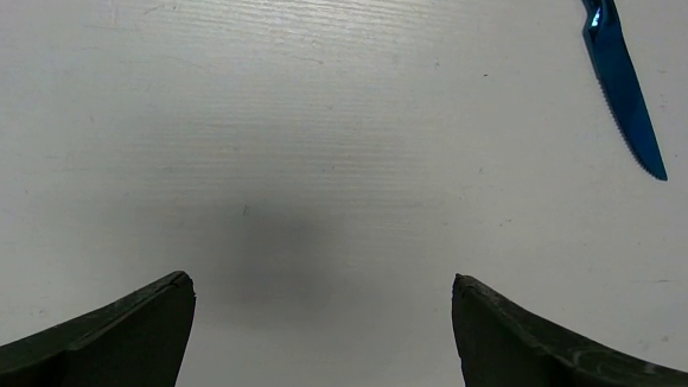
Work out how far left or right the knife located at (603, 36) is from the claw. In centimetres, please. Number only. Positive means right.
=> +15.7
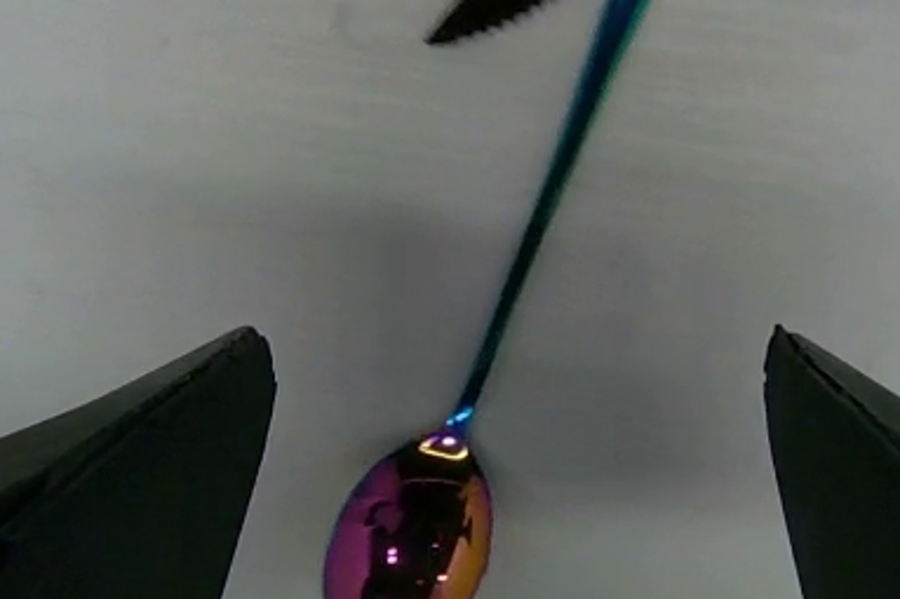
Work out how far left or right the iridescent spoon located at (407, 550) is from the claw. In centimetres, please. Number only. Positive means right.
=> -2.8
